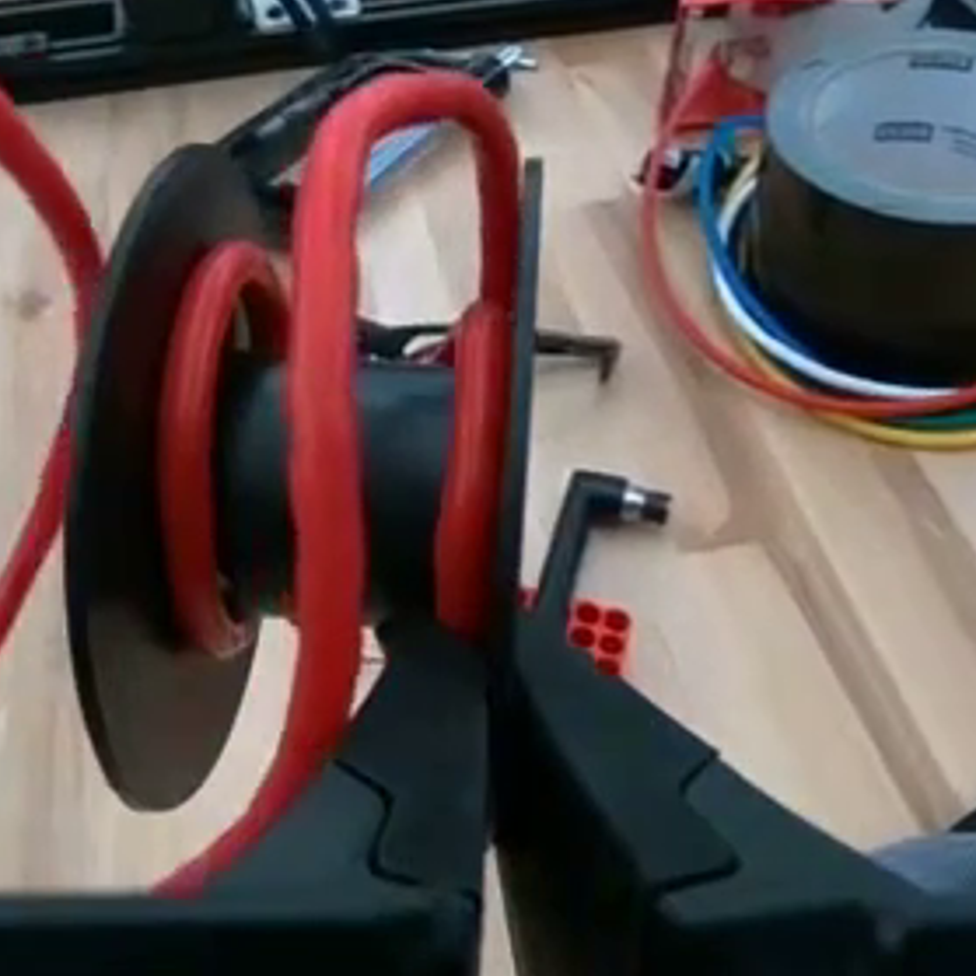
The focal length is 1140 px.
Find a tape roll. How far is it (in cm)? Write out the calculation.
Location: (942, 138)
Endpoints: (905, 380), (958, 34)
Apparent span = sqrt((958 - 905)^2 + (380 - 34)^2) = 350 px
Actual span ≈ 12.3 cm
Depth = focal length * actual span / apparent span = 1140 * 12.3 / 350 = 40.1 cm
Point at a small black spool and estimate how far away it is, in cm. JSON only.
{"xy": [155, 687], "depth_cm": 11.6}
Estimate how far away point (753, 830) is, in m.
0.07
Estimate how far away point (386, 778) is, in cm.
7.1
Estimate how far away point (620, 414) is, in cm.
39.1
